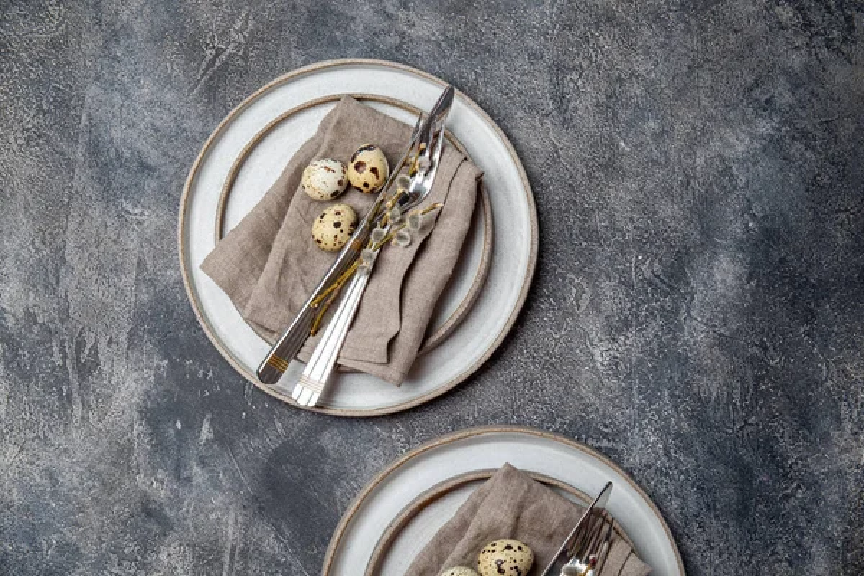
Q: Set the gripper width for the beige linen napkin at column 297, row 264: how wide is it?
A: roughly 191 millimeters
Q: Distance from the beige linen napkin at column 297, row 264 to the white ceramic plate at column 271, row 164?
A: roughly 81 millimeters
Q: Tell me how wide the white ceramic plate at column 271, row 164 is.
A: roughly 251 millimeters
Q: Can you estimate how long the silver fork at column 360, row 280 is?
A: roughly 221 millimeters
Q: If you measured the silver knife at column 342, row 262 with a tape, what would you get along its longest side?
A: roughly 238 millimeters
